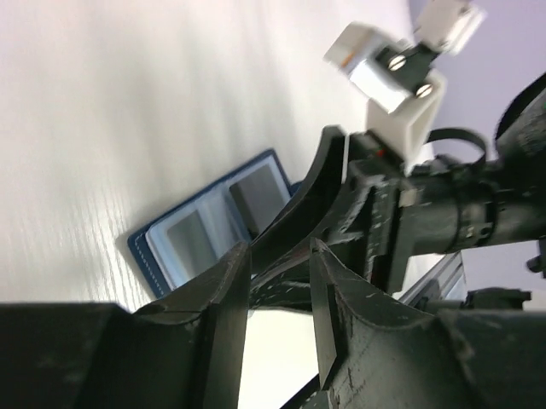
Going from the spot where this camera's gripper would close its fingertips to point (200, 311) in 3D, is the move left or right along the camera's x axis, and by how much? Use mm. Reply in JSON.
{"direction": "left", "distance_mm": 18}

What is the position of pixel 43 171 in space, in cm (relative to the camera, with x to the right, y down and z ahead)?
(-12.0, -1.7, 16.8)

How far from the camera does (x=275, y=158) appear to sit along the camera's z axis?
0.30 m

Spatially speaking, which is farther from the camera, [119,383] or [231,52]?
[231,52]

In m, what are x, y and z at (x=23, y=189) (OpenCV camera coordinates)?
(-0.124, -0.008, 0.161)

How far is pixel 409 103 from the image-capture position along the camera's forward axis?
6.37 inches

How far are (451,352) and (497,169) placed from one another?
20.0 centimetres

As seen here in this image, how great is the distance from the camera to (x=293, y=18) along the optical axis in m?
0.36

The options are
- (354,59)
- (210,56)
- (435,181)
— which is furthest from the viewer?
(210,56)

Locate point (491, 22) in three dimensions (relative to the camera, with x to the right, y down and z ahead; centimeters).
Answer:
(42.5, -36.2, 65.2)

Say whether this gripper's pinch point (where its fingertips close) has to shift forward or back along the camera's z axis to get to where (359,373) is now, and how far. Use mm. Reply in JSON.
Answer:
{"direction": "back", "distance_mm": 91}

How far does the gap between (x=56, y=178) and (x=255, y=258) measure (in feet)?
0.41

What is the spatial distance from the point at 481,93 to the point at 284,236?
2.190 feet

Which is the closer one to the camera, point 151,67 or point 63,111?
point 63,111

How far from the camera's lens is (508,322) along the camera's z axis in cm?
3.3

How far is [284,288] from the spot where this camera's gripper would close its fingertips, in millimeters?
68

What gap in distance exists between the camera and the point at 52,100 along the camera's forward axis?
17.5cm

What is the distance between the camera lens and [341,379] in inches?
2.69

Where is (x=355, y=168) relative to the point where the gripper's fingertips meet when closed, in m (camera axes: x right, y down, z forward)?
(0.038, -0.038, 0.018)

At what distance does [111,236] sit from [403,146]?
168 mm

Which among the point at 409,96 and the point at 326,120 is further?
the point at 326,120

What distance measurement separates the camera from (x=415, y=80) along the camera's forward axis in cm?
15.4

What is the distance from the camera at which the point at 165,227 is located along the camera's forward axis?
209 mm

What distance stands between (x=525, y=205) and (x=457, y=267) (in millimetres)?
615

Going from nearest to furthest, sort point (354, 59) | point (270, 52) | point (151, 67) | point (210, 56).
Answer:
point (354, 59) < point (151, 67) < point (210, 56) < point (270, 52)

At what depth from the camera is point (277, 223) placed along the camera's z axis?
8.74 inches

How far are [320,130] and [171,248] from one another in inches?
8.93
